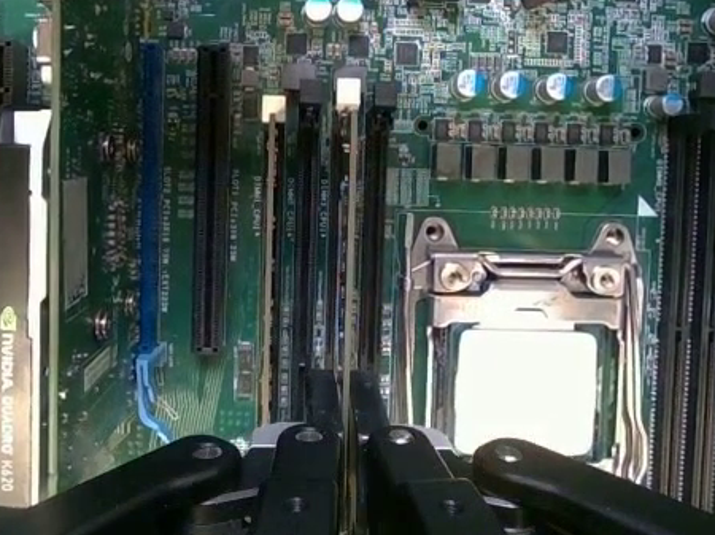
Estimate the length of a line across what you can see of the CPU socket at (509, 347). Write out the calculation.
True size ≈ 7.2 cm
Endpoints: (407, 344), (640, 351)
Size in pixels = √((640 − 407)² + (351 − 344)²) = 233 px
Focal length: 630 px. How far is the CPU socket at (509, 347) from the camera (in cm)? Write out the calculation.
Distance from the camera = focal length × true size / size in pixels = 630 × 7.2 / 233 = 19.5 cm
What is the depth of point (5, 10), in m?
0.187
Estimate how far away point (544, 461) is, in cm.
9.9
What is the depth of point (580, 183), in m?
0.190
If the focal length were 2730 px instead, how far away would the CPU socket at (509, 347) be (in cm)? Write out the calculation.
Distance from the camera = focal length × true size / size in pixels = 2730 × 7.2 / 233 = 84.4 cm
